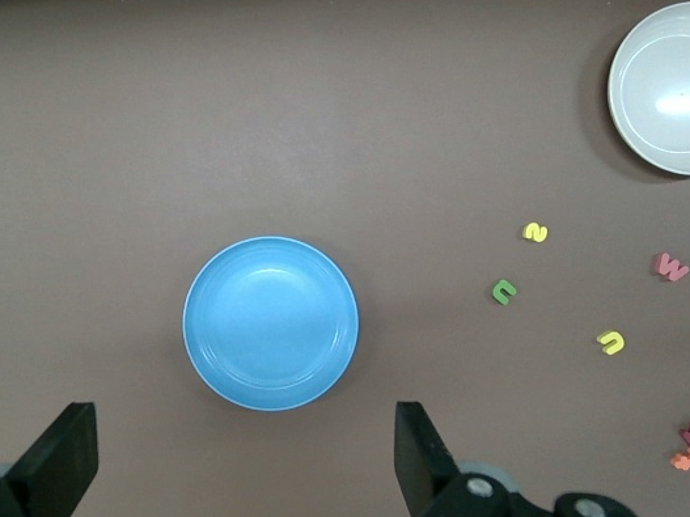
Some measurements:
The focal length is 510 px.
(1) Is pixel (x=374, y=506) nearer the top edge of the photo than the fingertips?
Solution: no
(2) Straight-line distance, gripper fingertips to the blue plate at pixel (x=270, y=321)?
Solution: 428 mm
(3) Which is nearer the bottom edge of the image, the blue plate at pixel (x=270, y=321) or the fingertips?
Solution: the fingertips
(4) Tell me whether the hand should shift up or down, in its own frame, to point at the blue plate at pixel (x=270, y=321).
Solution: down
